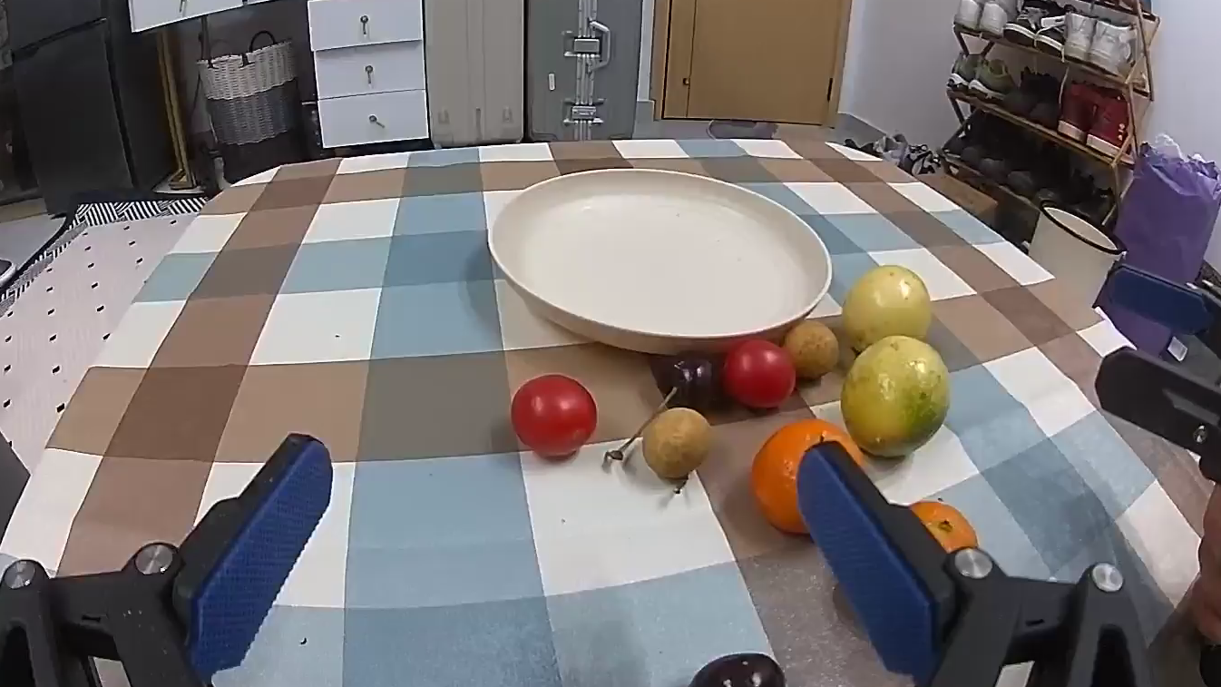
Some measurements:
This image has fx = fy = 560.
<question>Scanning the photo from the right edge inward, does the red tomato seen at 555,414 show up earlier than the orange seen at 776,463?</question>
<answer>no</answer>
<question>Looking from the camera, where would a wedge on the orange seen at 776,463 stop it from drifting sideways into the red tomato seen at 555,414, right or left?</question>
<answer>left</answer>
